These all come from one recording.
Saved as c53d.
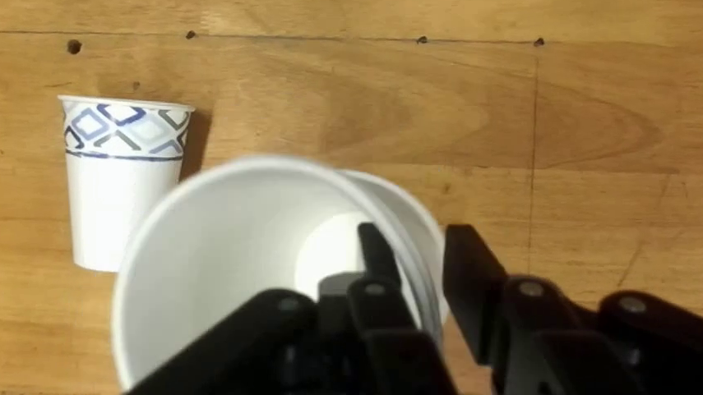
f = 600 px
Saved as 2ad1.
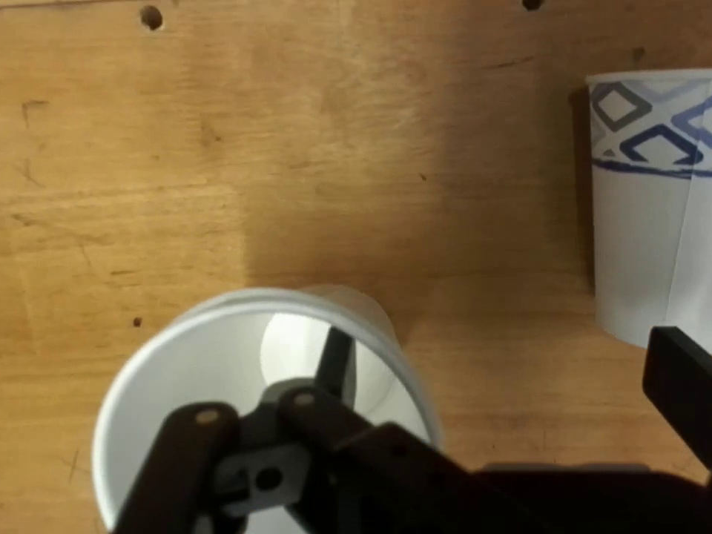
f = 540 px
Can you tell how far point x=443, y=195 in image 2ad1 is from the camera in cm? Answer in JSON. {"result_cm": 23.5}
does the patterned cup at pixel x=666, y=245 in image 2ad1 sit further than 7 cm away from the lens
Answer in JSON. {"result": true}
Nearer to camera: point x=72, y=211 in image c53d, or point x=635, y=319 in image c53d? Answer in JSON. {"result": "point x=635, y=319 in image c53d"}
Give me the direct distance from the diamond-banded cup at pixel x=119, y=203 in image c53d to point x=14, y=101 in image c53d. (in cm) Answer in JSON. {"result_cm": 12.8}
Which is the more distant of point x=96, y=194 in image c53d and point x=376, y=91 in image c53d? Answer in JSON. {"result": "point x=376, y=91 in image c53d"}
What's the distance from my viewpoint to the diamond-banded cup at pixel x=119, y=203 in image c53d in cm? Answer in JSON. {"result_cm": 32.1}
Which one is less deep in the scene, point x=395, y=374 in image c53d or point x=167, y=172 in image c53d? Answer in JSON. {"result": "point x=395, y=374 in image c53d"}
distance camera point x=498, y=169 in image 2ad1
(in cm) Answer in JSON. {"result_cm": 23.0}
